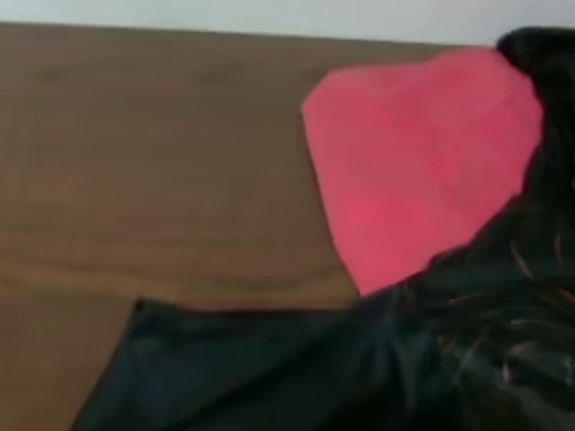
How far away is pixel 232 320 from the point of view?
304 millimetres

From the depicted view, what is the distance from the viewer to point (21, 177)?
37.2 centimetres

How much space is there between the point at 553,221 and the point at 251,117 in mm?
209

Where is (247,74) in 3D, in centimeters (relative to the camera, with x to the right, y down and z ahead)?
(-3.4, -11.9, 51.6)

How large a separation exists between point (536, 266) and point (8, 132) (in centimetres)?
34.2

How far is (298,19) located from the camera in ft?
1.89

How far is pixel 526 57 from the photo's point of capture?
21.88 inches

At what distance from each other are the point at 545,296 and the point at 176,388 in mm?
191

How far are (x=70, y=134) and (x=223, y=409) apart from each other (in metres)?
0.24

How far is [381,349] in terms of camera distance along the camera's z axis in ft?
0.98

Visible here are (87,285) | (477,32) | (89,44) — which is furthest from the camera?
(477,32)

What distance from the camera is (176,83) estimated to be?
19.33 inches

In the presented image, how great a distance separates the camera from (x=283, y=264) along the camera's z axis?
348mm

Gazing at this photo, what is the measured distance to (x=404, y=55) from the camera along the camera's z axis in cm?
57.7

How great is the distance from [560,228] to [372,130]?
0.15m

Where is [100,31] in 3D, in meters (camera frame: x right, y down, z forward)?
(-0.174, -0.173, 0.551)

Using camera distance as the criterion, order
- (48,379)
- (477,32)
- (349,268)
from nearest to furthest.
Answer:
(48,379) < (349,268) < (477,32)

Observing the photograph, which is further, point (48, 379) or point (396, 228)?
point (396, 228)

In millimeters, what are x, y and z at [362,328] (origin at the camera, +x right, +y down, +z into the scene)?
(35, 54, 306)

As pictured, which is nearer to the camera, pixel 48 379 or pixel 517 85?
pixel 48 379

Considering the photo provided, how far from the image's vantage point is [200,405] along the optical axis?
266 mm

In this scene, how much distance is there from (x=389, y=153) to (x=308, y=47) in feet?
0.56

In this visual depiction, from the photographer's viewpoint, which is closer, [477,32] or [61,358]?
[61,358]
